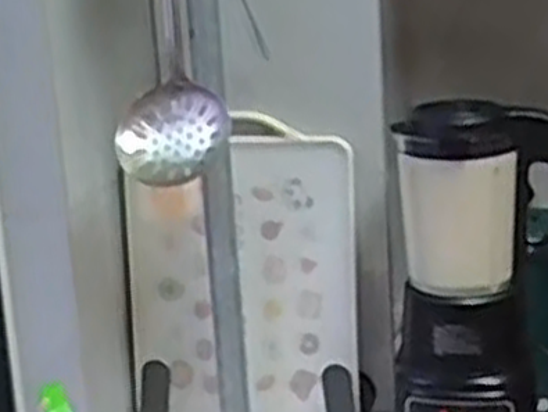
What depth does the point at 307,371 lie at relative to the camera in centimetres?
122.5

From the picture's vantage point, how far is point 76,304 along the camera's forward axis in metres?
1.172

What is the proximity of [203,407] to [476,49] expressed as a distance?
758 mm

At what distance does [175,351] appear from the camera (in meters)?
1.263

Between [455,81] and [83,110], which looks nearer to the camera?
[83,110]

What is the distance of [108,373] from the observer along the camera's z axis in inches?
48.72

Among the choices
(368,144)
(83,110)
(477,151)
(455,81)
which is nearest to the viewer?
(477,151)

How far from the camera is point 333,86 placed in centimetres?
143.5

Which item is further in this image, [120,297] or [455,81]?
[455,81]

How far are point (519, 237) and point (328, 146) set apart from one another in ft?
0.764

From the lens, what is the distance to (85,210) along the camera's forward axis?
3.851ft

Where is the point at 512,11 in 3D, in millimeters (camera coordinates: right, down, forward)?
(360, -293, 1547)

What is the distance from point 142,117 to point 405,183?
0.901ft

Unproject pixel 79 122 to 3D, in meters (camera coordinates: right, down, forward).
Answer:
(-0.209, -0.090, 1.135)

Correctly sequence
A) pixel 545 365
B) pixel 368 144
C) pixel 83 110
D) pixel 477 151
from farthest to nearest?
1. pixel 368 144
2. pixel 545 365
3. pixel 83 110
4. pixel 477 151

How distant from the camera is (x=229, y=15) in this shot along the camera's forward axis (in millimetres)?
1118

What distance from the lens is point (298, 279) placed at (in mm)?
1211

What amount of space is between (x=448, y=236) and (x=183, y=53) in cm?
33.1

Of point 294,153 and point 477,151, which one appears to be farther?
point 294,153

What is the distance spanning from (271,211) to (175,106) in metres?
0.204

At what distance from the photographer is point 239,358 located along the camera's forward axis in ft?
3.979

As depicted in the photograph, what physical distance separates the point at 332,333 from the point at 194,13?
40.2 centimetres

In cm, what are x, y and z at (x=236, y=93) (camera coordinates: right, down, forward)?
(-4.2, -12.7, 117.3)
